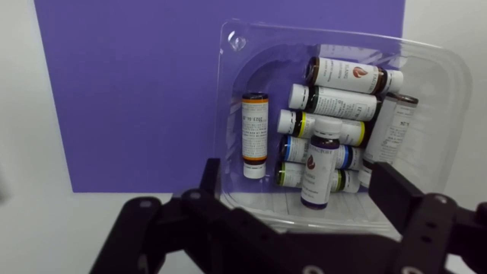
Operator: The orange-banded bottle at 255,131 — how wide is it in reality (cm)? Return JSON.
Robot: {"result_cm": 2.3}
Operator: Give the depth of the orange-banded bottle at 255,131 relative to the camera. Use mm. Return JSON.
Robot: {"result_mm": 248}
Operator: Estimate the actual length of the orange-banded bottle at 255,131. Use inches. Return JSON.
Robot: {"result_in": 3.2}
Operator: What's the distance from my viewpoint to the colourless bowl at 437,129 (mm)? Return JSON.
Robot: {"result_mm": 277}
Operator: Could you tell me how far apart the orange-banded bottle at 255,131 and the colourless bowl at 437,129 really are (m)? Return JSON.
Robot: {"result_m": 0.185}
